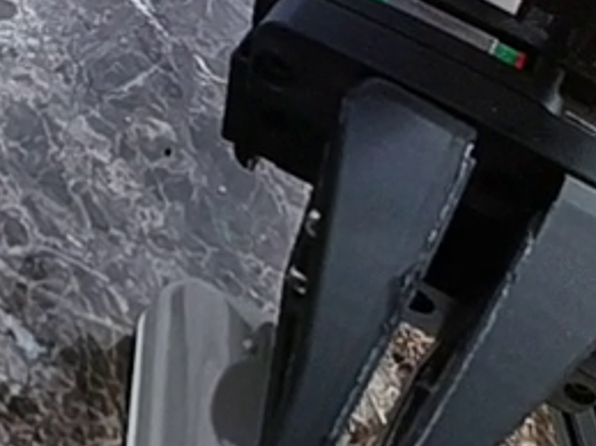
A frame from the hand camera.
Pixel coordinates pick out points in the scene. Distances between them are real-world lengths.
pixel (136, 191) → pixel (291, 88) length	9.6 centimetres
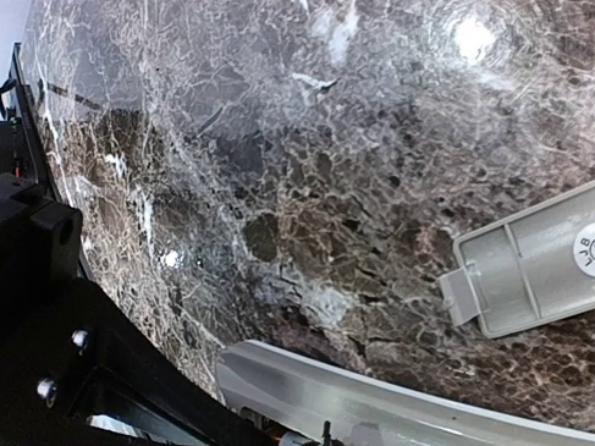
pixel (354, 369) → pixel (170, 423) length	5.6 centimetres
